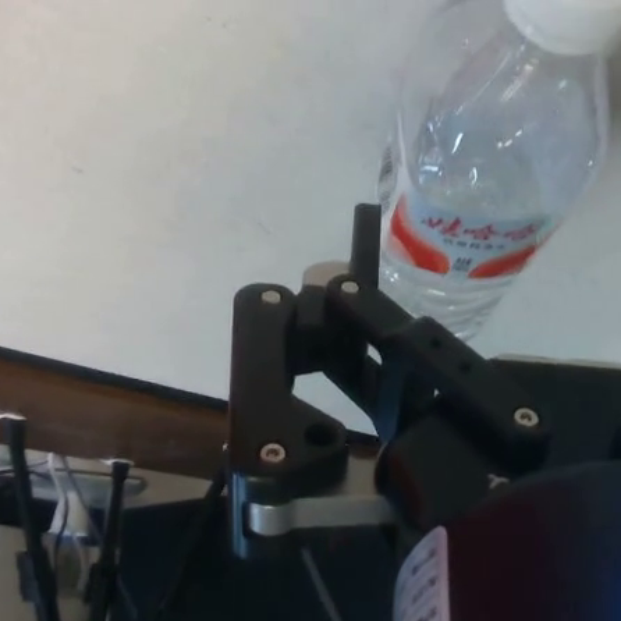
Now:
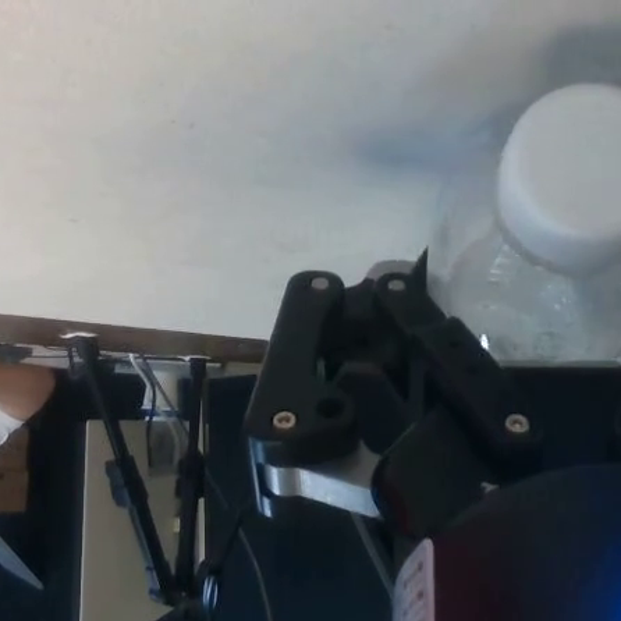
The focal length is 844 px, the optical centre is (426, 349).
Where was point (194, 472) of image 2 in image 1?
[107, 574]
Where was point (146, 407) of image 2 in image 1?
[55, 527]
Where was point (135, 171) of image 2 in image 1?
[157, 97]
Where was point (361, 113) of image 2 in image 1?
[366, 23]
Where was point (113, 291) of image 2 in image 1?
[81, 299]
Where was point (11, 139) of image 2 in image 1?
[62, 42]
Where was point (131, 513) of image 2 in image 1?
[38, 609]
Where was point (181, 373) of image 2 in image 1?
[96, 495]
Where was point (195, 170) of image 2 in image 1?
[210, 98]
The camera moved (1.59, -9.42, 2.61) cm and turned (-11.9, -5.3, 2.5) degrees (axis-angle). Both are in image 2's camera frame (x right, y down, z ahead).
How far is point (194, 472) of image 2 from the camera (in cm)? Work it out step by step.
Same point in image 1: (107, 574)
Lens distortion: small
With the camera's turn undone = (107, 574) rotated by (11.9, 5.3, -2.5) degrees = (208, 401)
Disparity in y = 401 - 472 = -71 px
Pixels from centre = 401 - 349 = 52 px
Depth = (focal length * move down - pixels from centre * move ahead) / disparity = (844 * (-9.42) - 52 * 2.61) / (-71) = (-7950.48 - 135.72) / (-71) = -8086.2 / (-71) = 113.9 cm
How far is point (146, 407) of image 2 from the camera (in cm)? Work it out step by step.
Same point in image 1: (55, 527)
Lens distortion: small
With the camera's turn undone = (55, 527) rotated by (11.9, 5.3, -2.5) degrees = (156, 359)
Disparity in y = 359 - 407 = -48 px
Pixels from centre = 359 - 349 = 10 px
Depth = (focal length * move down - pixels from centre * move ahead) / disparity = (844 * (-9.42) - 10 * 2.61) / (-48) = (-7950.48 - 26.1) / (-48) = -7976.58 / (-48) = 166.2 cm
